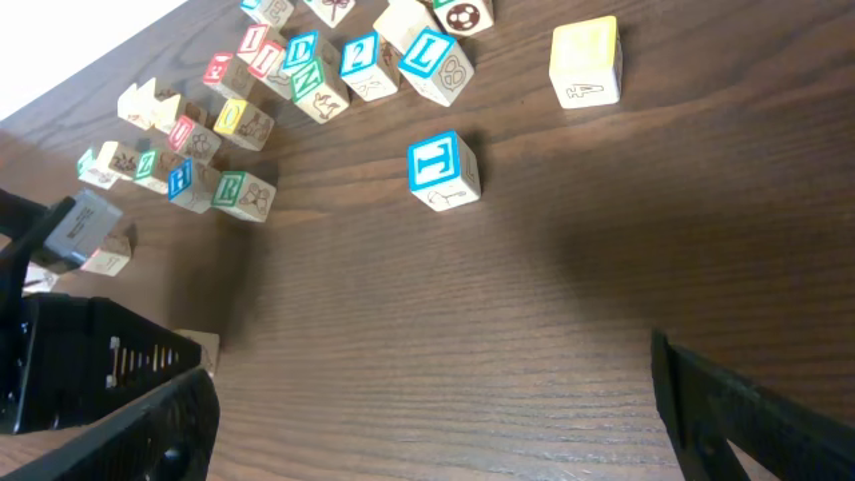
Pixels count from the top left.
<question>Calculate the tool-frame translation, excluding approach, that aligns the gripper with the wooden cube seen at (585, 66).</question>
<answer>Right by 7.7 cm / up by 6.0 cm.</answer>
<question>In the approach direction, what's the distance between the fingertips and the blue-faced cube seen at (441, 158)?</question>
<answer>15.7 cm.</answer>
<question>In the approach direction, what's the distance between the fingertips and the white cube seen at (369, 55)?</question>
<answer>24.0 cm.</answer>
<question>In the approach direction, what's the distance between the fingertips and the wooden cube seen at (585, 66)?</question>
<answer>15.2 cm.</answer>
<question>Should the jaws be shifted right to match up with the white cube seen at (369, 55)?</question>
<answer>No.</answer>
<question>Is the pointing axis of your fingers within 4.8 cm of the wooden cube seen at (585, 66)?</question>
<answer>No.</answer>
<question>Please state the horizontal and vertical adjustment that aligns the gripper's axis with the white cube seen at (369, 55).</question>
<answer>Left by 3.7 cm / up by 6.2 cm.</answer>
